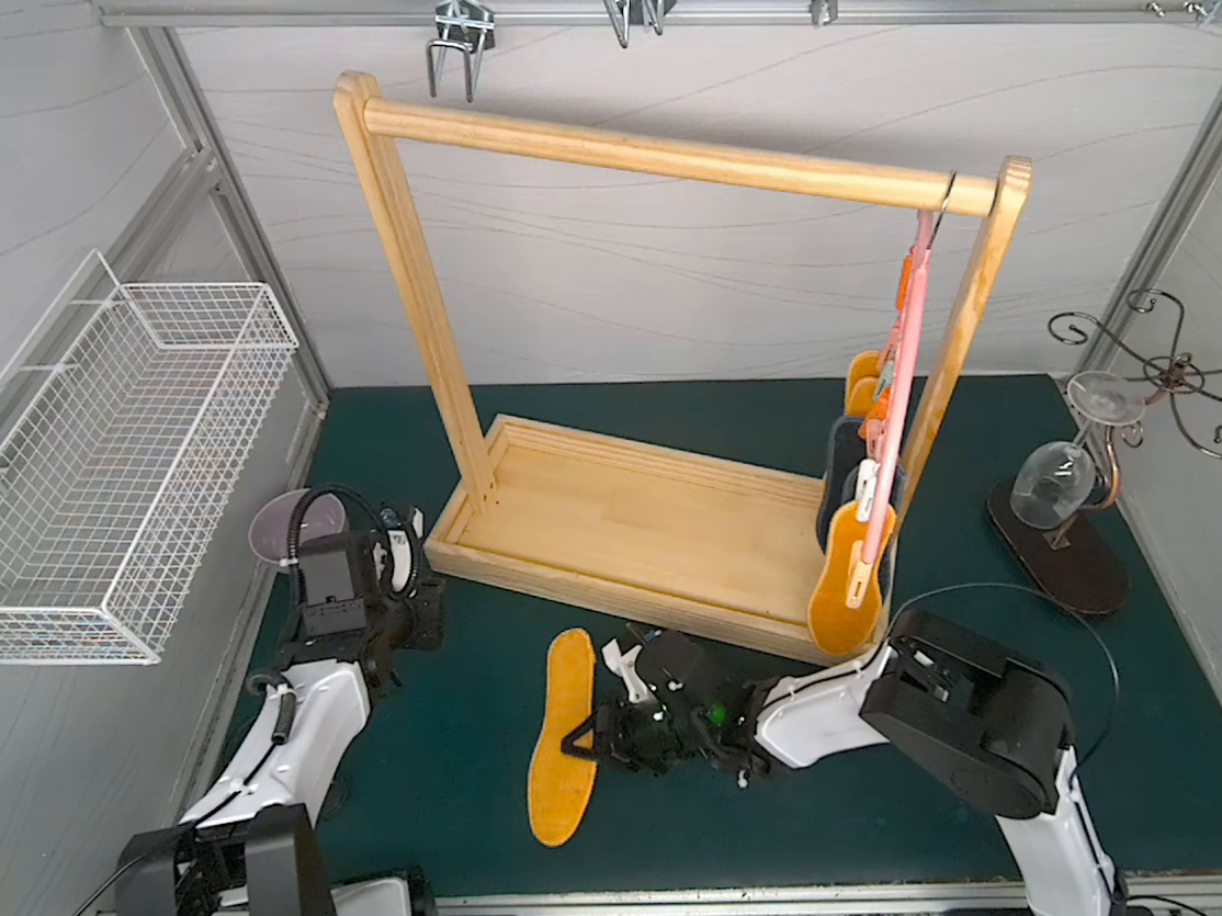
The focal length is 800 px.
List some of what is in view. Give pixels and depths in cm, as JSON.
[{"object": "metal glass holder stand", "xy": [1086, 555], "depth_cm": 103.6}, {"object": "wine glass", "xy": [1054, 485], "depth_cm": 87.0}, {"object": "white wire basket", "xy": [80, 499], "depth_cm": 70.3}]
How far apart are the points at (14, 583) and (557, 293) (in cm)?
70.7
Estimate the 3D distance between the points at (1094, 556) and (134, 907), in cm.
103.5
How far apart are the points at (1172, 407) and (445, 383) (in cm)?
74.7
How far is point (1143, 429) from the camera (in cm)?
86.6
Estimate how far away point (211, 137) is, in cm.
93.3
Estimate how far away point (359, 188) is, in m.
0.701
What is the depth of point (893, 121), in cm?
95.8
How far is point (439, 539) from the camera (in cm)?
100.9
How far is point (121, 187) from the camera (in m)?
0.820
